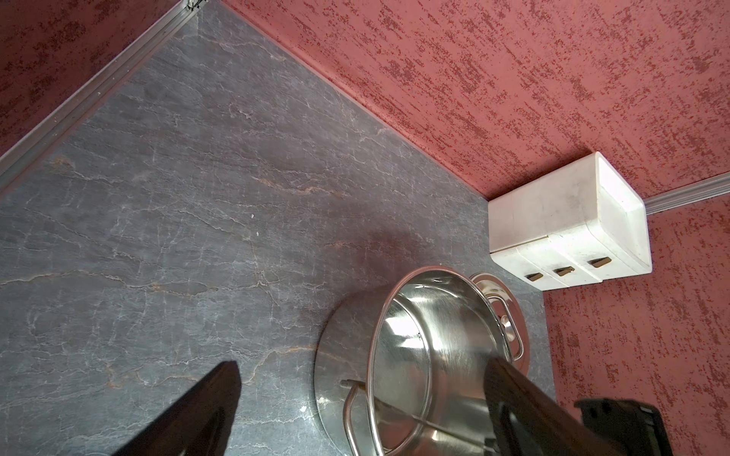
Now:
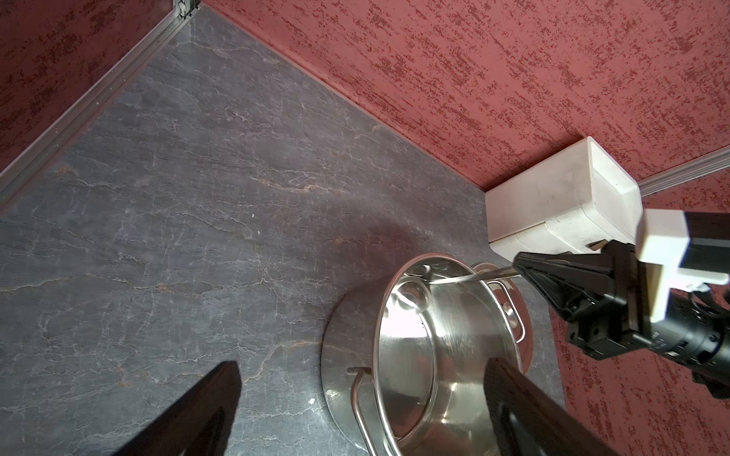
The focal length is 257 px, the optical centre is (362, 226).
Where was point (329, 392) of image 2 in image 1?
[321, 401]
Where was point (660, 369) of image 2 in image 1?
[657, 391]
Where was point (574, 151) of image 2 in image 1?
[581, 165]
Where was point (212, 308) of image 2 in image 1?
[206, 310]
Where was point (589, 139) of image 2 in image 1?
[597, 155]
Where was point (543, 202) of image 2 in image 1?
[547, 215]
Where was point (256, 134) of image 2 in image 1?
[259, 132]
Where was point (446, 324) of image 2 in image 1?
[444, 338]
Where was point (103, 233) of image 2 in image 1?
[98, 228]
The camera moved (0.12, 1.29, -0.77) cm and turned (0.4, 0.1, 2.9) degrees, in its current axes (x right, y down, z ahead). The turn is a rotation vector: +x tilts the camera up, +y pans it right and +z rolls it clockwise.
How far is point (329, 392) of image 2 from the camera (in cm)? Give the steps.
In image 1: (321, 401)
Lens distortion: small, but non-square pixels can throw off triangulation
Depth ≈ 36.7 cm
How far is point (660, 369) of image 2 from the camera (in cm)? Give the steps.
In image 1: (657, 391)
Lens distortion: small, but non-square pixels can throw off triangulation
Depth ≈ 60.3 cm
